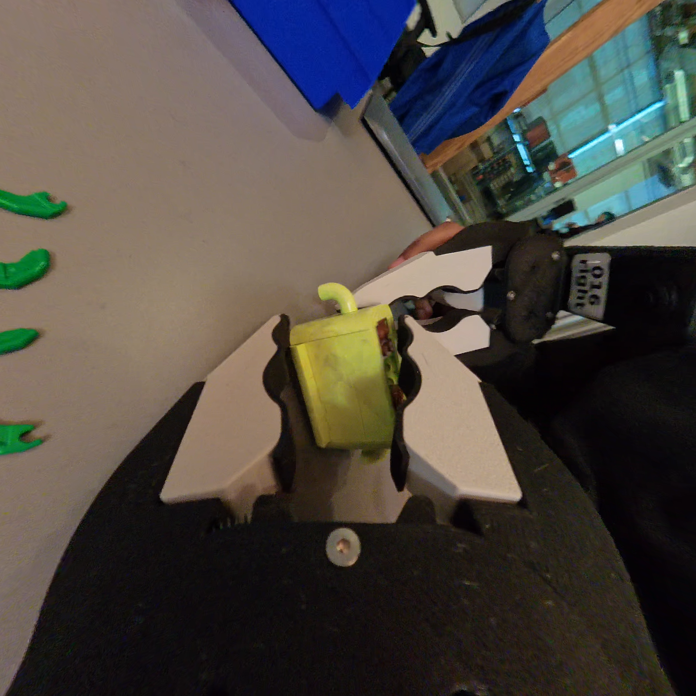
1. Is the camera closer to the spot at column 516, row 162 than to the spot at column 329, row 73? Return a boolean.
False
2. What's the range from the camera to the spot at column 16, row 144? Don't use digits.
Ninety-nine millimetres.
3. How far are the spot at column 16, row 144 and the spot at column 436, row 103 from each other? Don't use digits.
One thousand eight hundred sixty-five millimetres.
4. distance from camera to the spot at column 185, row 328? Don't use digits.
One hundred twenty-one millimetres.
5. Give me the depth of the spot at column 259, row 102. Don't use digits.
Two hundred six millimetres.
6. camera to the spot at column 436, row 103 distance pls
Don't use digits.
One thousand four hundred fifty-eight millimetres.
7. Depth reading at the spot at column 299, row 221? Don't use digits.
One hundred ninety-nine millimetres.
